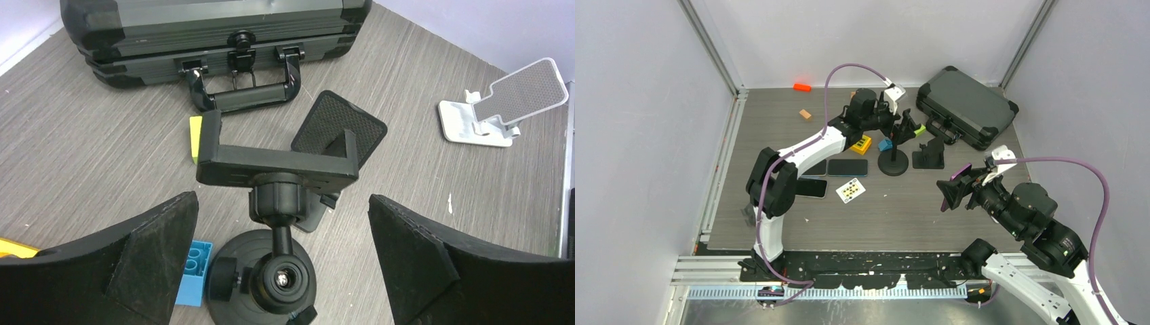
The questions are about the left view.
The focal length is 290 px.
Relative to the gripper, the white stand @ [501, 102] is on the right.
Looking through the camera, the white stand @ [501, 102] is about 37.6 cm away.
